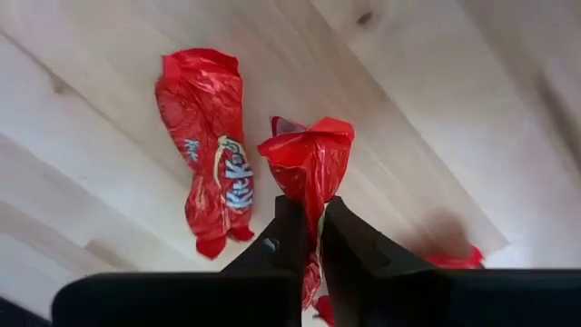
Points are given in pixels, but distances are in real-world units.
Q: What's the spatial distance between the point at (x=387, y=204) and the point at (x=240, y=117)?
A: My estimate is 2.9 in.
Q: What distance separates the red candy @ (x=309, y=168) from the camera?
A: Maybe 3.7 in.
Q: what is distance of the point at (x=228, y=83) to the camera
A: Around 3.9 in.
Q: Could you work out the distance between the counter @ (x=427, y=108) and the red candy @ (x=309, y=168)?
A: 2.0 in
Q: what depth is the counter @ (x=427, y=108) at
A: 4.2 in from the camera.
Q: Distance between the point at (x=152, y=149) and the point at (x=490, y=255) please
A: Just about 6.5 in.
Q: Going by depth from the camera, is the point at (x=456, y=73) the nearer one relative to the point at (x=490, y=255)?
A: Yes
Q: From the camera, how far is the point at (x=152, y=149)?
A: The point at (x=152, y=149) sits about 5.0 in away.
